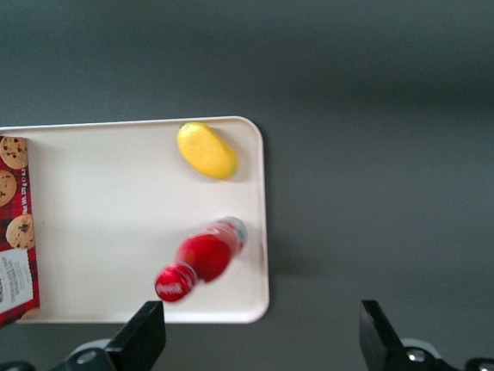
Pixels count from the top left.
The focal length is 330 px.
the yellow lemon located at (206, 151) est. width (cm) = 4.9
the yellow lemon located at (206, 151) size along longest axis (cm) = 8.1
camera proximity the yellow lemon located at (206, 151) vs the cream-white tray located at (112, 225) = yellow lemon
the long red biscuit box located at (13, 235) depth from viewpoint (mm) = 416
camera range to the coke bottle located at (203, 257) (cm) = 29.1
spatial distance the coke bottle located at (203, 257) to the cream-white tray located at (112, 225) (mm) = 222
